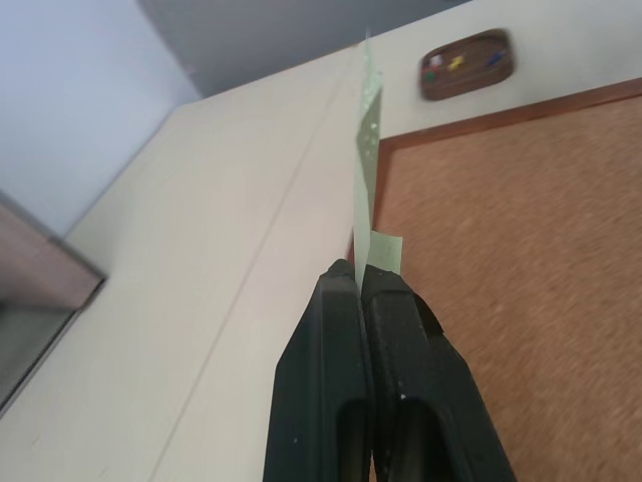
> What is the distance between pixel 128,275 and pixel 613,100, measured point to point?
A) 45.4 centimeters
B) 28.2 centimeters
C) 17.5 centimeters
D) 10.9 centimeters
A)
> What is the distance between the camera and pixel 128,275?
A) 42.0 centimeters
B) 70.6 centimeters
A)
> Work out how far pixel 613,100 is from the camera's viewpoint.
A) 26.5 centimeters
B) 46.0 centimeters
A)
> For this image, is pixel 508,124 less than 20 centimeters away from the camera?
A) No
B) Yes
A)
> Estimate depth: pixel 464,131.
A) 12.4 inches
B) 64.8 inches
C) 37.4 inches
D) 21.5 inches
A)
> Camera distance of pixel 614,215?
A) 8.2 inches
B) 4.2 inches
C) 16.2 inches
A)
